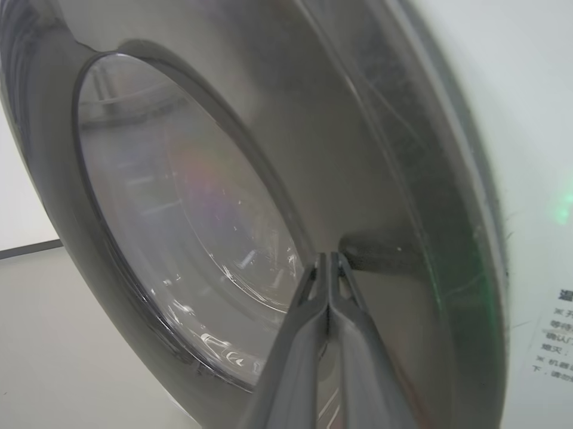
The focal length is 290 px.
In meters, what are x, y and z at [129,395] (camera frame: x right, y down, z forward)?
(-0.356, 0.415, 0.697)

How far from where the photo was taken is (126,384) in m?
0.729

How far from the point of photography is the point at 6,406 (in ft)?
2.376

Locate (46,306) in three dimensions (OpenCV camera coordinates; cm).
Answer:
(-78.9, 30.4, 102.6)

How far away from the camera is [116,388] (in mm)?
723

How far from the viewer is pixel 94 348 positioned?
33.69 inches

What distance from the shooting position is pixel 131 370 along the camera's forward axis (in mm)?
765

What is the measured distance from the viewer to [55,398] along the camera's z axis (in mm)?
727

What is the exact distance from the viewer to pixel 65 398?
722mm

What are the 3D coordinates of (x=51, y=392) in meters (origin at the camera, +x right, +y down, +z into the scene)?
(-0.571, 0.434, 0.746)

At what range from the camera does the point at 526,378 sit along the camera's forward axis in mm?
119

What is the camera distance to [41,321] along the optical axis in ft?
3.189
